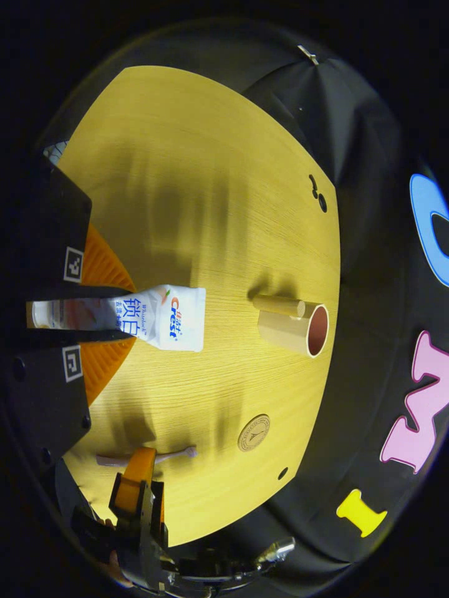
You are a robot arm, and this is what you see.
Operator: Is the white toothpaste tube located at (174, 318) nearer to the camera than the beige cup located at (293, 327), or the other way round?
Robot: white toothpaste tube
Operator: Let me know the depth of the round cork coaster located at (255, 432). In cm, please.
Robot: 29.8
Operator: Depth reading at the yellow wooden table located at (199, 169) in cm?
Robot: 20.6
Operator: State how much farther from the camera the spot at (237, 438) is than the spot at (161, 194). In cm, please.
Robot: 9.1
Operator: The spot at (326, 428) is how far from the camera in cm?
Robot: 40.0
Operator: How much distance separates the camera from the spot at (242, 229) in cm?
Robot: 25.1
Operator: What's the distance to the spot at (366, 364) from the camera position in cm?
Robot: 34.7
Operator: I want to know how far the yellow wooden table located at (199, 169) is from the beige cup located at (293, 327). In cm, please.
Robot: 23.3
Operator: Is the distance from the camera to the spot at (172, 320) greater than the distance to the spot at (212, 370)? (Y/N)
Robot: N
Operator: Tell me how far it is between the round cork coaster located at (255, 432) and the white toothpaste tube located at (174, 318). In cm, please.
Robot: 30.5
